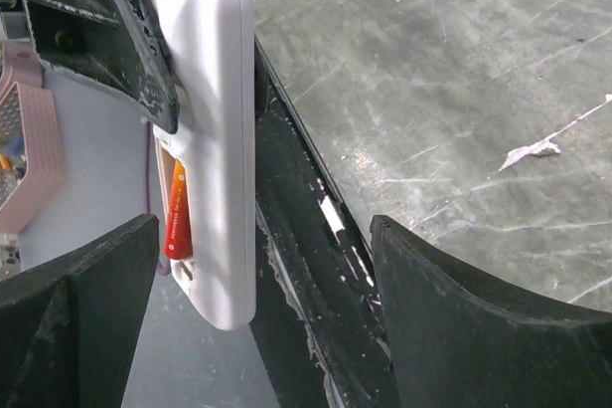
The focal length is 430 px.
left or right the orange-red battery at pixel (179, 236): Left
